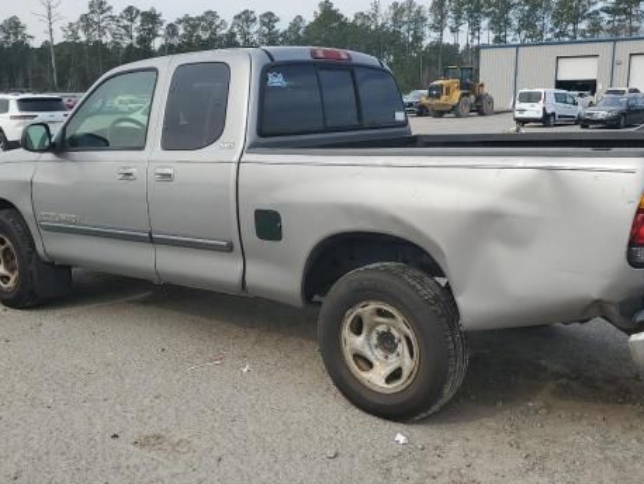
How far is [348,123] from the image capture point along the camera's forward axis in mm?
4973

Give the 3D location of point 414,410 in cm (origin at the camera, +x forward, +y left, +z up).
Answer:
(357, -46, -84)

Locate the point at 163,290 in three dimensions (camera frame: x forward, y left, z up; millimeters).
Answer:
(6283, 1377, -423)

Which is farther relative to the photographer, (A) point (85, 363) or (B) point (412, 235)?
(A) point (85, 363)

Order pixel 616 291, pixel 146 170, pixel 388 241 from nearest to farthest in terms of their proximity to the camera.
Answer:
pixel 616 291 → pixel 388 241 → pixel 146 170

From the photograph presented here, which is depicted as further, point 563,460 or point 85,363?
point 85,363

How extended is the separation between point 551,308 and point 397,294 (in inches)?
28.5

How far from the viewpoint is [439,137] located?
5361mm

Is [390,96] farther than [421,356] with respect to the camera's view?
Yes

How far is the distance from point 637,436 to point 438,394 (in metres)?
1.00

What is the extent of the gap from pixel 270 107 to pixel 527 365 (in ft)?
7.38

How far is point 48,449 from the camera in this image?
3.51 meters

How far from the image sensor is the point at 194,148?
14.4 feet

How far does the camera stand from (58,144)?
17.0 feet

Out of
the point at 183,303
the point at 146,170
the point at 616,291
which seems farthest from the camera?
the point at 183,303

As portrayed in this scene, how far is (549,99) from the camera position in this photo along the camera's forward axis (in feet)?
112

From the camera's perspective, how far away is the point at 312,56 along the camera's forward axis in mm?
4750

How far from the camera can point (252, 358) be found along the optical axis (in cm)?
468

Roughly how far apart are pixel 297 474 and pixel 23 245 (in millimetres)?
3316

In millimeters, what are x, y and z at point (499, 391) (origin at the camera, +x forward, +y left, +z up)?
(4060, -1012, -852)

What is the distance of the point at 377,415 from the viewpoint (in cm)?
372

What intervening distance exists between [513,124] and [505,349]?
34914 millimetres

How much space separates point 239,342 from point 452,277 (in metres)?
2.05
